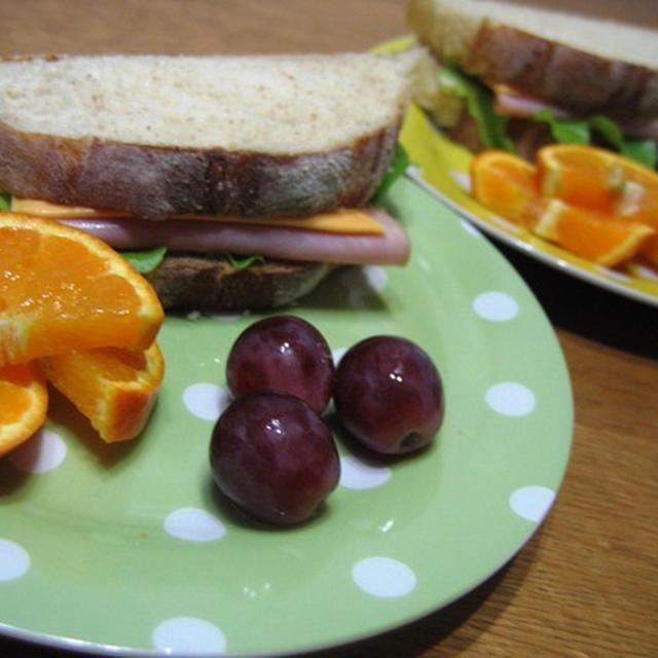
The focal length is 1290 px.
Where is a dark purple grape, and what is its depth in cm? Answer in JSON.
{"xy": [273, 458], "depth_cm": 24.3}
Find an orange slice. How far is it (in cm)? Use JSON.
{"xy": [109, 387], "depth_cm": 24.9}
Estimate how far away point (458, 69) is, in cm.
42.6
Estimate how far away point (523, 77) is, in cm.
41.2
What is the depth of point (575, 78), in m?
0.41
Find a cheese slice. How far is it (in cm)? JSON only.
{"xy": [314, 221], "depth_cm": 30.7}
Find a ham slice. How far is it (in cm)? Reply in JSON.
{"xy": [256, 240], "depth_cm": 30.3}
